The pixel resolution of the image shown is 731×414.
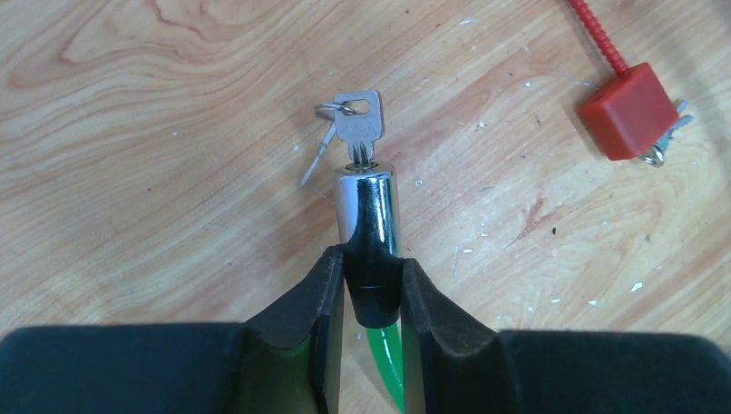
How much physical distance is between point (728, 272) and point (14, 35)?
35.0 centimetres

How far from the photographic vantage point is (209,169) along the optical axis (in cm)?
16.6

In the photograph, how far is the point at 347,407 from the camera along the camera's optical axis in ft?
0.601

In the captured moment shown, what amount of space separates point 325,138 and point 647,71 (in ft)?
0.475

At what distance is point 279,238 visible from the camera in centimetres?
17.2

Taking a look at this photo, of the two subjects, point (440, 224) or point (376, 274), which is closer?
point (376, 274)

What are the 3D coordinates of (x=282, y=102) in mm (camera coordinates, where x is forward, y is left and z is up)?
(168, 35, 44)

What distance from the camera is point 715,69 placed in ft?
0.633

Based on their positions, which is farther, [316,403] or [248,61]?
[248,61]

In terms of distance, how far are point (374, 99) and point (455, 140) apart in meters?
0.061

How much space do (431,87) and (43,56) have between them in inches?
6.11

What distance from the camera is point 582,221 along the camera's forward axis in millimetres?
190

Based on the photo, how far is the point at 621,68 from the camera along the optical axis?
176 millimetres

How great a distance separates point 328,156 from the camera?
0.172 m

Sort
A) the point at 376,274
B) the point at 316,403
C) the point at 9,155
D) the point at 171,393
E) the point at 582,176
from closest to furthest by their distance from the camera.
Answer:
1. the point at 171,393
2. the point at 316,403
3. the point at 376,274
4. the point at 9,155
5. the point at 582,176

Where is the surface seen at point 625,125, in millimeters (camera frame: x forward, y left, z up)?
(168, -114, 36)

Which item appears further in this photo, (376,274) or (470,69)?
(470,69)

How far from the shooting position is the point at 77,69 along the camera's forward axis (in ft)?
0.514

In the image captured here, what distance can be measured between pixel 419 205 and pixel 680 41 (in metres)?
0.155

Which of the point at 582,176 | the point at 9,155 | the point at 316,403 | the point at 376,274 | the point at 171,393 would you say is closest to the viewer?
the point at 171,393

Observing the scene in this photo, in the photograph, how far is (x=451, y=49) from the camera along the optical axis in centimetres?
17.5

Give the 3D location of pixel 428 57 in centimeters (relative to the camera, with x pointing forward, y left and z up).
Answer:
(17.4, -2.8, 6.6)

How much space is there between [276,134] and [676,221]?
8.10 inches
